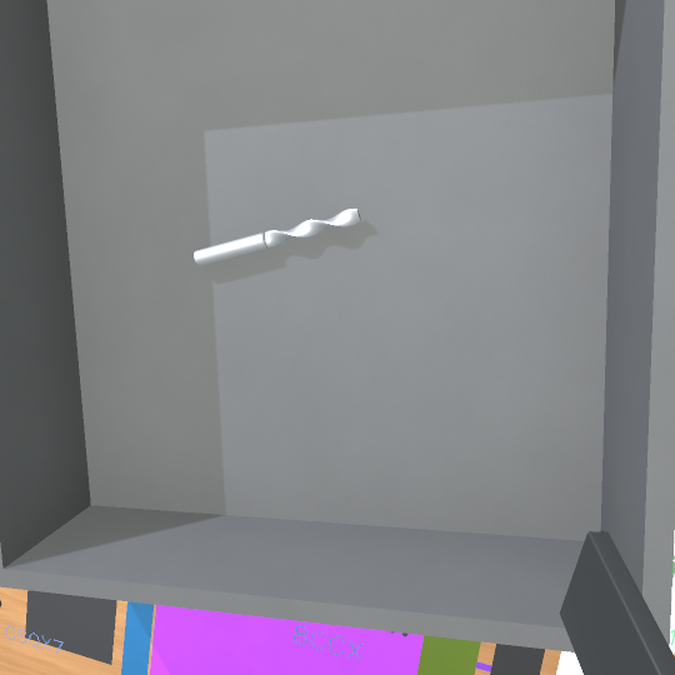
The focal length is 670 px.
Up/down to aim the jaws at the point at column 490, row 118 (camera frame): up
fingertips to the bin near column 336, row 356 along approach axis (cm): 15.3
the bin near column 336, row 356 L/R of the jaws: right
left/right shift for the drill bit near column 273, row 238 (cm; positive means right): -0.5
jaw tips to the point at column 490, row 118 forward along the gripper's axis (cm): 17.5
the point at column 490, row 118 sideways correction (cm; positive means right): 7.7
